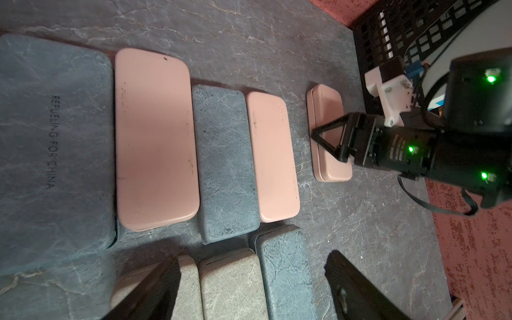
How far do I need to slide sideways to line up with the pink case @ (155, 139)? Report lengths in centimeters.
9.4 cm left.
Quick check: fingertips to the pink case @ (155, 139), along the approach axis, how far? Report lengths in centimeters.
It's 9.8 cm.
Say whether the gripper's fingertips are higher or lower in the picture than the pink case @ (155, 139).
In the picture, the gripper's fingertips appear lower than the pink case @ (155, 139).
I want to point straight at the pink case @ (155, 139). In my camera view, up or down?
Camera frame says up.
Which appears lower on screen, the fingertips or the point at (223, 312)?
The point at (223, 312) is lower in the camera image.
